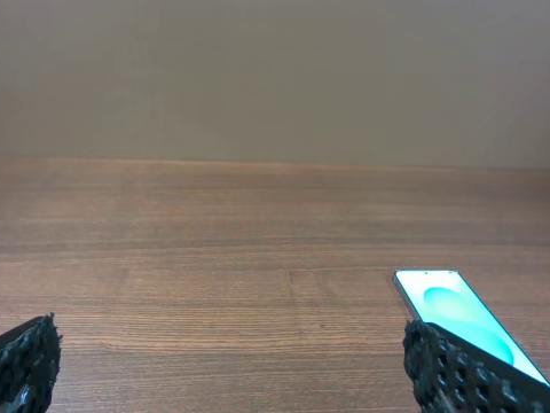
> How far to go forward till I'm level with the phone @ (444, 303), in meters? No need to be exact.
0.20
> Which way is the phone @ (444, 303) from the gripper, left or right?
right
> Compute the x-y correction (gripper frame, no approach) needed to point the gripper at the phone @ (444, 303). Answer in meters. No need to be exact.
0.19 right, 0.16 down
